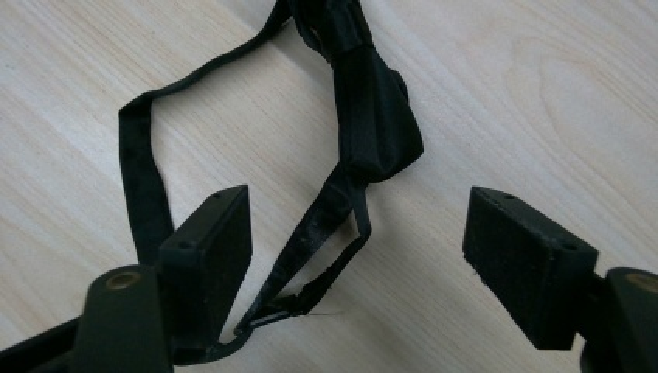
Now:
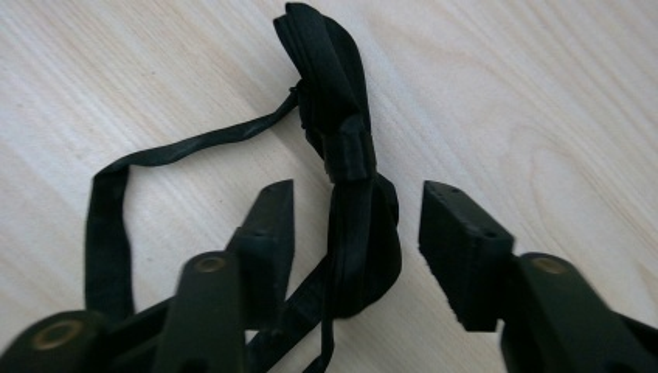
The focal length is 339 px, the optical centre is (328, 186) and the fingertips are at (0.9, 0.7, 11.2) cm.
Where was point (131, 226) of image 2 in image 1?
[162, 160]
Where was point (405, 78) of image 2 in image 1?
[394, 4]
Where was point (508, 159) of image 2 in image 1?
[512, 73]
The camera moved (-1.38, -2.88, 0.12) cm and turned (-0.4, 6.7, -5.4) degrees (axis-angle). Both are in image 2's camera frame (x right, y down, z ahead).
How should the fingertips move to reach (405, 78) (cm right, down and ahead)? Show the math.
Same point in image 1: (394, 4)
Lens distortion: small
Without the rotation = (394, 4) rotated by (0.4, -6.7, 5.4) degrees = (370, 9)
Shift in y = 9 - 78 = -69 px
Pixels from centre = 9 - 186 = -177 px
Depth = (focal length · move down - pixels from centre · move ahead) / shift = (339 · (-2.88) - (-177) · 0.12) / (-69) = (-976.32 - (-21.24)) / (-69) = -955.08 / (-69) = 13.8 cm
Right of the camera = (x - centre x) · depth / focal length = (405 - 328) · 13.8 / 339 = 3.1 cm
Down from the camera = (y - centre y) · depth / focal length = (78 - 186) · 13.8 / 339 = -4.4 cm
Offset = (right, down, depth) - fingertips = (3.1, -4.4, 13.8) - (0.9, 0.7, 11.2) = (2.2, -5.1, 2.6) cm
If I closed now, would that point be between the fingertips? no
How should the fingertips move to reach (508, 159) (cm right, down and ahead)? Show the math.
Same point in image 1: (512, 73)
Lens distortion: small
Without the rotation = (512, 73) rotated by (0.4, -6.7, 5.4) degrees = (473, 92)
Shift in y = 92 - 159 = -67 px
Pixels from centre = 92 - 186 = -94 px
Depth = (focal length · move down - pixels from centre · move ahead) / shift = (339 · (-2.88) - (-94) · 0.12) / (-67) = (-976.32 - (-11.28)) / (-67) = -965.04 / (-67) = 14.4 cm
Right of the camera = (x - centre x) · depth / focal length = (508 - 328) · 14.4 / 339 = 7.6 cm
Down from the camera = (y - centre y) · depth / focal length = (159 - 186) · 14.4 / 339 = -1.1 cm
Offset = (right, down, depth) - fingertips = (7.6, -1.1, 14.4) - (0.9, 0.7, 11.2) = (6.7, -1.8, 3.2) cm
If I closed now, would that point be between the fingertips? no
